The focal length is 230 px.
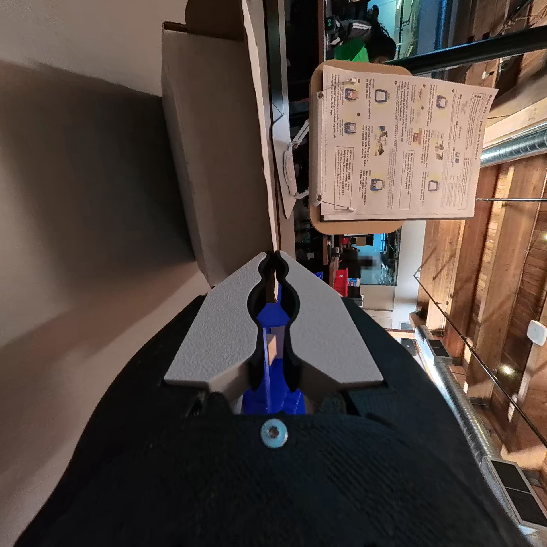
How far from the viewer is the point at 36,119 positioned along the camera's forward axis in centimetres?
12.6

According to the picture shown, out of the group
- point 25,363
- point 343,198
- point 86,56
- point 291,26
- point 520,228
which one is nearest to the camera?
point 25,363

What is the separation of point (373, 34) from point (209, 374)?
2.75 m

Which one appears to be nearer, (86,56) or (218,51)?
(218,51)

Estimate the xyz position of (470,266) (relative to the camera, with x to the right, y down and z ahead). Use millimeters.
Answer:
(4116, -146, 4794)

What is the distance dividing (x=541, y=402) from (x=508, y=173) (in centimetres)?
316.6

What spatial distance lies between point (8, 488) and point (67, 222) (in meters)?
0.14

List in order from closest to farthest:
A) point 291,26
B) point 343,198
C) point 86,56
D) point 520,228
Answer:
point 86,56
point 343,198
point 291,26
point 520,228

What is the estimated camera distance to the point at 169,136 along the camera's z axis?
19.7 cm

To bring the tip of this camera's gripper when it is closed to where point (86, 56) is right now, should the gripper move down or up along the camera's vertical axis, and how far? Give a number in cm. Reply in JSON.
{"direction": "up", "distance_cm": 12.7}

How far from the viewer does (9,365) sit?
0.12 meters

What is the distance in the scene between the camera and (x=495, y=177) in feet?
13.45

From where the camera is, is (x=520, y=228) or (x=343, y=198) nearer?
(x=343, y=198)

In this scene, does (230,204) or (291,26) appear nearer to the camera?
(230,204)

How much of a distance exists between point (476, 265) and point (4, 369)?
20.806 feet

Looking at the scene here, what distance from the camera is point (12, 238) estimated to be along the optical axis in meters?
0.12

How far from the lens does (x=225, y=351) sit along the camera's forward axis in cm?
7.2

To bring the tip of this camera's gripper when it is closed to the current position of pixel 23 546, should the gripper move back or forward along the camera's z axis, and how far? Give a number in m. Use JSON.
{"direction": "back", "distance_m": 0.114}

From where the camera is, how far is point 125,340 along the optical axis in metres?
0.18

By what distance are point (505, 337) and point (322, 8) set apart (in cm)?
515.6

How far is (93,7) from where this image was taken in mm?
153

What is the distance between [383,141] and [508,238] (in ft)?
14.84

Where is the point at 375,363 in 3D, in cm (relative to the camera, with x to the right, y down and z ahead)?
(3.0, 2.7, 6.8)

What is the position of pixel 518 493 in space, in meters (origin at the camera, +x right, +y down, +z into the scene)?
(2.734, 2.451, 2.563)

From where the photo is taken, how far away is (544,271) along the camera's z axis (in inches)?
124.91

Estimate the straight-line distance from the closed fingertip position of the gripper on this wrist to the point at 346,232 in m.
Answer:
0.41

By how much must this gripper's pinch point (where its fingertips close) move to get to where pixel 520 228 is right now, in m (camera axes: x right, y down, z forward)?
(3.680, -0.649, 3.265)
